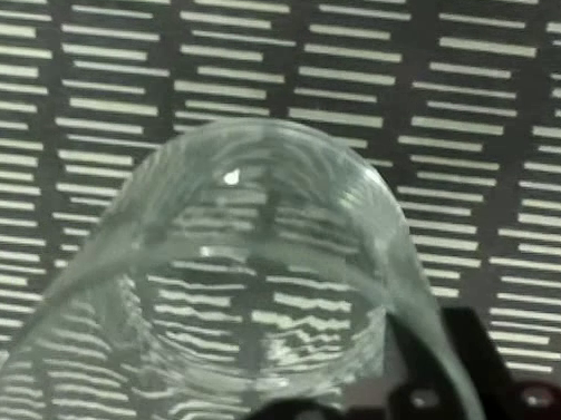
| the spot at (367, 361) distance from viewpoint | 21.1 centimetres |
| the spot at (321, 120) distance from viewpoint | 24.8 centimetres |
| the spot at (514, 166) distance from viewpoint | 24.8 centimetres |
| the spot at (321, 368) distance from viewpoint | 21.4 centimetres |
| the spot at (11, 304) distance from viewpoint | 27.4 centimetres |
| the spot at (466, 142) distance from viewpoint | 24.6 centimetres |
